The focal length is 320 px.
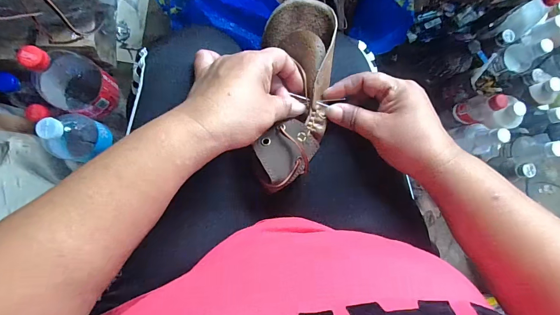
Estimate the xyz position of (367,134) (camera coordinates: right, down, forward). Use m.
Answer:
(0.081, -0.021, 0.295)

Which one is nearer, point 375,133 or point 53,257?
point 53,257

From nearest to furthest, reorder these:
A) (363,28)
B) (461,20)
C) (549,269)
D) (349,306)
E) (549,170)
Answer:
(349,306) → (549,269) → (363,28) → (461,20) → (549,170)

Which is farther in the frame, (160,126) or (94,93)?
(94,93)

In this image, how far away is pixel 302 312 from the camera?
0.17 m

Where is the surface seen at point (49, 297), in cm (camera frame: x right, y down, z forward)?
(-13.1, 8.0, 19.1)

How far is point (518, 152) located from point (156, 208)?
781 millimetres

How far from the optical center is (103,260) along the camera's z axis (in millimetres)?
209

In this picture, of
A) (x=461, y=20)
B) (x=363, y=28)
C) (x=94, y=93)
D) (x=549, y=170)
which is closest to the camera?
(x=94, y=93)

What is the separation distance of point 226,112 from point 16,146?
0.47m

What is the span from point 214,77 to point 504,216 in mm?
251

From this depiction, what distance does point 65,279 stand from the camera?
19.5cm

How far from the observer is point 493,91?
679 millimetres

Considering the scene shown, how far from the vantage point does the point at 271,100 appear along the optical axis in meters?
0.27

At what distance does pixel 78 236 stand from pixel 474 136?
714mm

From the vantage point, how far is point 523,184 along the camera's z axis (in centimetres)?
81.1

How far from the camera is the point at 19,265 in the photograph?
0.18m

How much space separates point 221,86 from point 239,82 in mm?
14

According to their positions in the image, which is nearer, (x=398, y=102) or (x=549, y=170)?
(x=398, y=102)

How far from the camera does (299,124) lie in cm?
31.0

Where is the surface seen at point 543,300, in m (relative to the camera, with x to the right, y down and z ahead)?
(0.194, 0.105, 0.234)

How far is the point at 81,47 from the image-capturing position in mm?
525

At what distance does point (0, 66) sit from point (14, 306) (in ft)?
1.70
